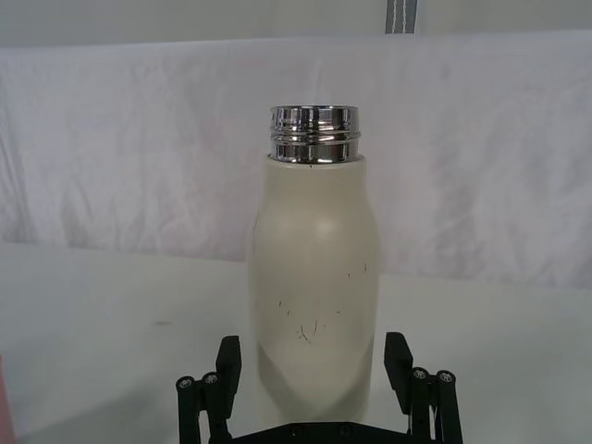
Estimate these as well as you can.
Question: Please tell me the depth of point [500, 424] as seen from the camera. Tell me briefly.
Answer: Looks like 26.7 centimeters.

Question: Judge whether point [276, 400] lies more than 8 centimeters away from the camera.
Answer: yes

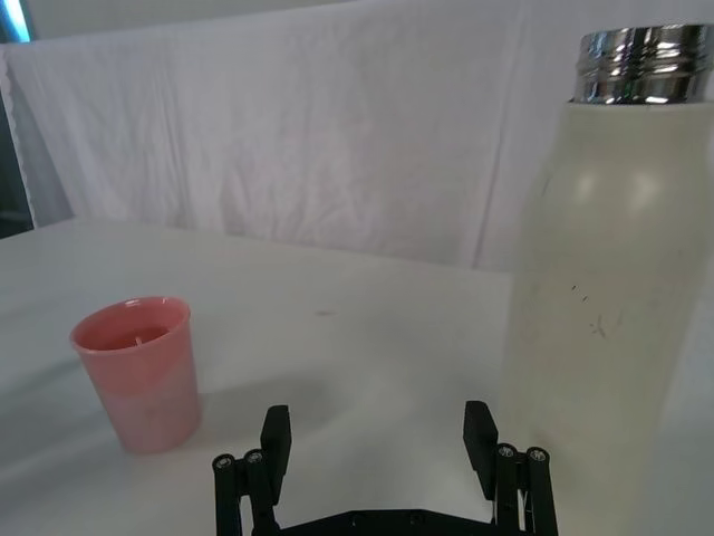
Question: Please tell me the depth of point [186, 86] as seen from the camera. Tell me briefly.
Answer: Looks like 69.3 centimeters.

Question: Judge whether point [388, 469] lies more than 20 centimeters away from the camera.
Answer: yes

